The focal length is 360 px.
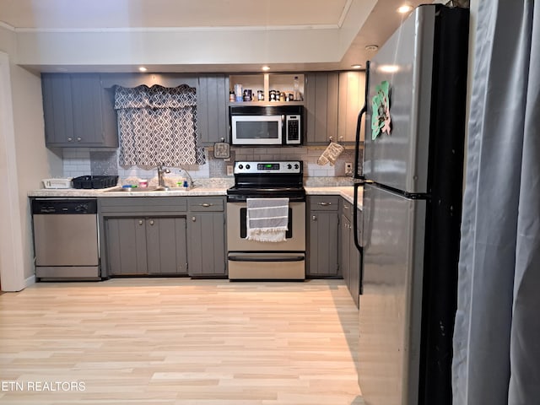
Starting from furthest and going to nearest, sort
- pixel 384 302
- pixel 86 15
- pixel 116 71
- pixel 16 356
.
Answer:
pixel 116 71 → pixel 86 15 → pixel 16 356 → pixel 384 302

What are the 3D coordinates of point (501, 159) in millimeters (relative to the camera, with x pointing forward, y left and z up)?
(815, -525, 98)

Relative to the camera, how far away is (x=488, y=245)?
84cm

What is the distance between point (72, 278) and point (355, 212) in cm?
322

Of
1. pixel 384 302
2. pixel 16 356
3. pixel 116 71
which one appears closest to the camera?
pixel 384 302

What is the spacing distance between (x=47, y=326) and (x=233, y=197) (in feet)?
6.15

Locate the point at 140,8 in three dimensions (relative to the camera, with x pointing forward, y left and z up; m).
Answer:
(2.98, 1.07, 1.60)

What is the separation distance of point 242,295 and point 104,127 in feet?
7.63

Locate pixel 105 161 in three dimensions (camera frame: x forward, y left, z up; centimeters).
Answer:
(420, 192, 48)

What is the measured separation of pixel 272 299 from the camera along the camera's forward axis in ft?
10.6

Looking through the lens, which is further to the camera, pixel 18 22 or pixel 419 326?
pixel 18 22

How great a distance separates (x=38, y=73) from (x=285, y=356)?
12.3 ft

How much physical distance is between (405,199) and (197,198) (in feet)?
8.95

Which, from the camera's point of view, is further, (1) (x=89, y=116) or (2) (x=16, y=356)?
(1) (x=89, y=116)

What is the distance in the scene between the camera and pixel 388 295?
1415mm

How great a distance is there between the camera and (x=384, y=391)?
1.45m

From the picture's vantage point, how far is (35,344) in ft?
8.16

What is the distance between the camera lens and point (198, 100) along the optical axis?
3.80 m

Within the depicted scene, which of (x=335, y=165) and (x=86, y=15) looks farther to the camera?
(x=335, y=165)

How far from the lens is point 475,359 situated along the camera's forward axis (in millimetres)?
870

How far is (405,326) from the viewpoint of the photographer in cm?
123

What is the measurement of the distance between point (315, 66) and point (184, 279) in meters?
2.57

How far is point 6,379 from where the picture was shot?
211cm
